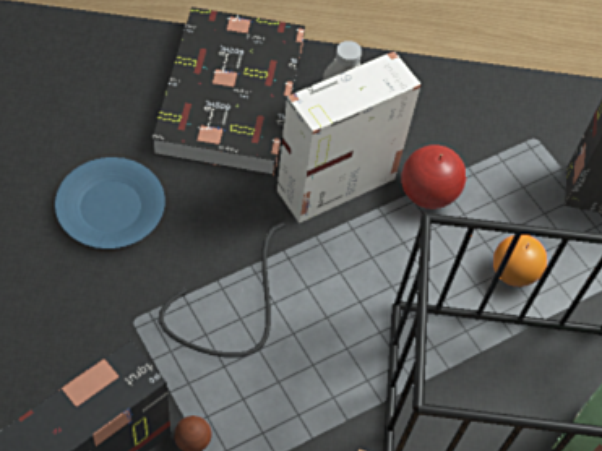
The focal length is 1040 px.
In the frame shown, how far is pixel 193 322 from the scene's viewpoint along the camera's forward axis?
49.90 inches

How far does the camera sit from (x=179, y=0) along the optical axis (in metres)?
2.47

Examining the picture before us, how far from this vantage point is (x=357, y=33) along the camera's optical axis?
245.6 cm

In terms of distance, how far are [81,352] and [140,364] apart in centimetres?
19.0

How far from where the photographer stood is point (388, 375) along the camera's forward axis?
123.9cm

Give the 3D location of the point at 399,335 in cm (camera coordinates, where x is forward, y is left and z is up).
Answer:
(123.4, -11.7, -13.0)

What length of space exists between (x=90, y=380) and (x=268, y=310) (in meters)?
0.29

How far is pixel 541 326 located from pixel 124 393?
21.17 inches

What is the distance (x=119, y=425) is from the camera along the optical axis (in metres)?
1.06

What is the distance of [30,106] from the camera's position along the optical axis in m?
1.43

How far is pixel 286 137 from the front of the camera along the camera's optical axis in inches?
50.21

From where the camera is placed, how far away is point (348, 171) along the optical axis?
1318 millimetres

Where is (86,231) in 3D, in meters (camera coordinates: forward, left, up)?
(1.315, 0.273, -0.007)

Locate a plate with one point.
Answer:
(109, 203)

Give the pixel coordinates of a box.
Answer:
(77, 438)
